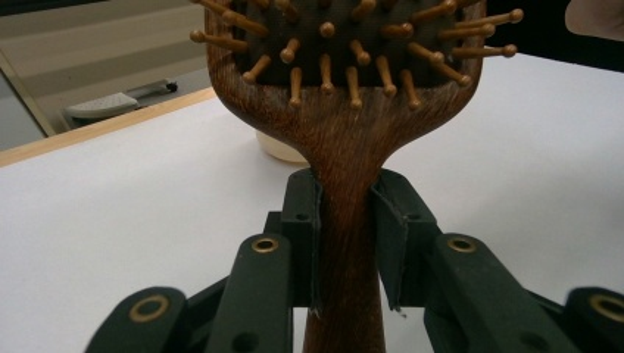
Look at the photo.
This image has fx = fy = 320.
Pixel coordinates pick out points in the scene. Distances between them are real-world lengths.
The point at x=68, y=68 and the point at x=183, y=189 are 121.8 cm apart.
In camera coordinates, the point at x=496, y=250 has a depth of 21.3 cm.
Relative to the camera, the point at x=183, y=189 sits at a depth of 28.8 cm.
